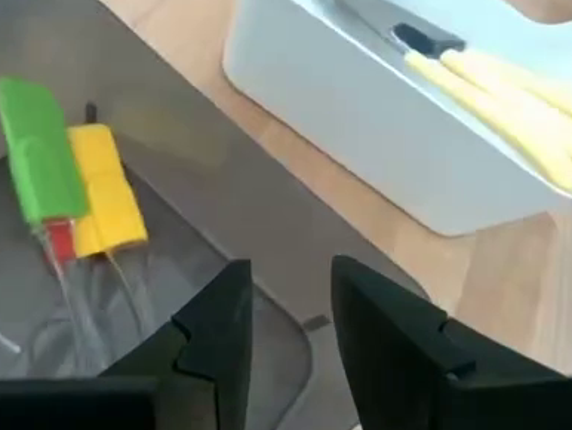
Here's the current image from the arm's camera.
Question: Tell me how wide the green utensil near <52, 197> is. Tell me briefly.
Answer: Best guess: 2.3 cm.

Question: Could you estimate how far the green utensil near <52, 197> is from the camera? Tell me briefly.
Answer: Approximately 19.3 cm.

